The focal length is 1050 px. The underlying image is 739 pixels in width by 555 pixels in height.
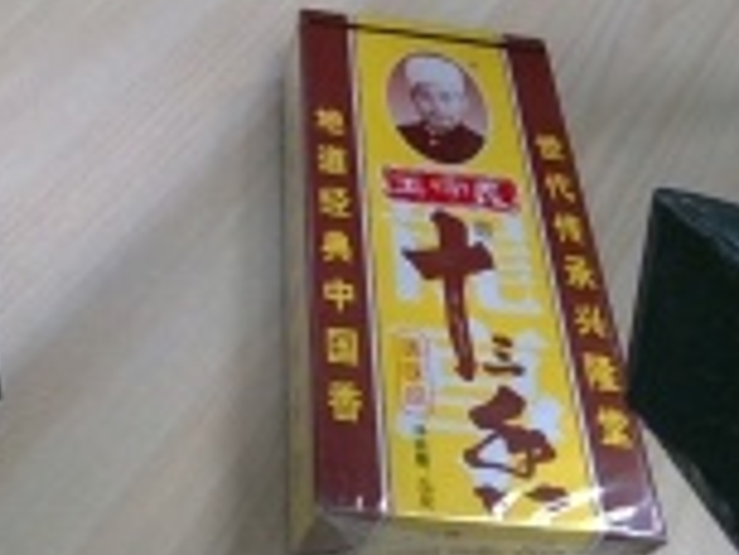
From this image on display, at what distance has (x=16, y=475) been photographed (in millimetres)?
181

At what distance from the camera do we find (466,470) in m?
0.18

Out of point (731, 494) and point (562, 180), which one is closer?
point (731, 494)

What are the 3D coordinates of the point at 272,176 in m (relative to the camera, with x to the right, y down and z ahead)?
(-0.022, -0.023, 0.235)

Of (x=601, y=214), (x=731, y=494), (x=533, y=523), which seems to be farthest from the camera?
(x=601, y=214)

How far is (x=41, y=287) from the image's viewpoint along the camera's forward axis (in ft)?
0.67

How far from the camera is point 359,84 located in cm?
22.4

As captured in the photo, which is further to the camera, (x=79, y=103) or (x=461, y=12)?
(x=461, y=12)

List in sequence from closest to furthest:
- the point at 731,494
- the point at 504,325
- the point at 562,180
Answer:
1. the point at 731,494
2. the point at 504,325
3. the point at 562,180

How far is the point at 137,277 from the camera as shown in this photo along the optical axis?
0.21 m

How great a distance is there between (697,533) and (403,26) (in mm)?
121

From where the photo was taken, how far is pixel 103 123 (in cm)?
23.2

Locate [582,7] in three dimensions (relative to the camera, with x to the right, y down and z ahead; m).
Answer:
(0.058, -0.076, 0.299)

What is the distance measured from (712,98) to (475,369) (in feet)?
0.45

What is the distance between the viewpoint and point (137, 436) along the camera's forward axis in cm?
19.2

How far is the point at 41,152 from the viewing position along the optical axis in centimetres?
22.2

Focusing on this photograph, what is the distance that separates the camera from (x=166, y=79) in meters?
0.24

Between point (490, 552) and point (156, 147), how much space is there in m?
0.11

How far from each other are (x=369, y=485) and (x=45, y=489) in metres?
0.06

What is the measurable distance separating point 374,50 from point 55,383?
100 millimetres

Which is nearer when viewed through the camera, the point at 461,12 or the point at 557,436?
the point at 557,436

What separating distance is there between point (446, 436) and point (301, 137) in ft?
0.23

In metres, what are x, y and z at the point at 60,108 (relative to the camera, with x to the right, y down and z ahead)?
(-0.071, -0.039, 0.231)
